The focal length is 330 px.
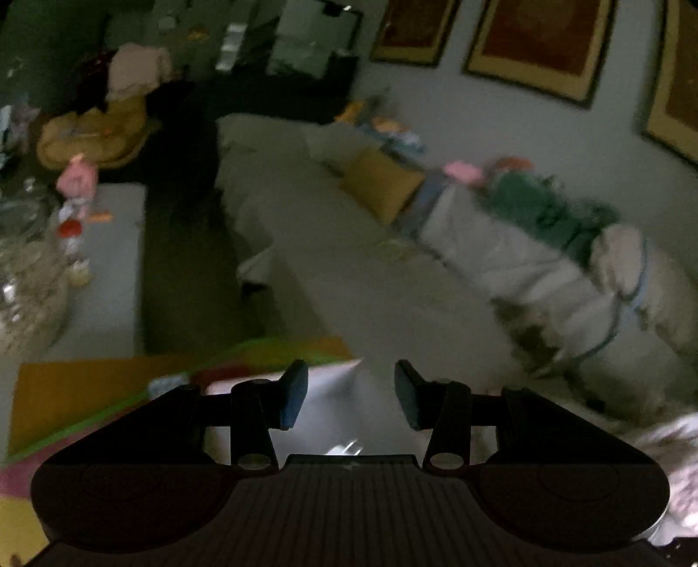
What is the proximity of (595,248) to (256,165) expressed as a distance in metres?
1.528

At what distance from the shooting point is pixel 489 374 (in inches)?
26.38

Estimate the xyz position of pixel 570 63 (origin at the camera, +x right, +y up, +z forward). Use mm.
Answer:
(870, 884, 829)

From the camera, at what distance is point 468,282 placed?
1.049m

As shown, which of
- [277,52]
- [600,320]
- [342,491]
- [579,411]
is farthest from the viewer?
[277,52]

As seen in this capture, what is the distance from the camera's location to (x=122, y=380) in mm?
333

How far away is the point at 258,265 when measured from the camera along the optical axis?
3.251 feet

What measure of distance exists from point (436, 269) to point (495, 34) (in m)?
1.210

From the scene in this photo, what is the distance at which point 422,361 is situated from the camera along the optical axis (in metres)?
0.658

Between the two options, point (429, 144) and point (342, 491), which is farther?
point (429, 144)

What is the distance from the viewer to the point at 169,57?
64.46 inches

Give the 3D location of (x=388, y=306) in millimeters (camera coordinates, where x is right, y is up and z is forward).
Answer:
(94, -45, 799)

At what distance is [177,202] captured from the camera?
5.979 feet

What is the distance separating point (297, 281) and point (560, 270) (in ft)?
2.470

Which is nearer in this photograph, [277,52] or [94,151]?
[94,151]

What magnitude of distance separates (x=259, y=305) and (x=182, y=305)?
368 millimetres

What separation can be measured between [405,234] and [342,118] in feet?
4.227

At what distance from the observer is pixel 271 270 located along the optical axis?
3.183ft

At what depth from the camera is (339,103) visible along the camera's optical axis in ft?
6.730

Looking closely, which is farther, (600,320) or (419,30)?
(419,30)

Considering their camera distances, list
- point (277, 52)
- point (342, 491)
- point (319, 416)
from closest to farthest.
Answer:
point (342, 491) < point (319, 416) < point (277, 52)

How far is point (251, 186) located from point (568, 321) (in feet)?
4.234

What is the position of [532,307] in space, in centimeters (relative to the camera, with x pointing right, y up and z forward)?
(51.2, -5.5, 81.7)
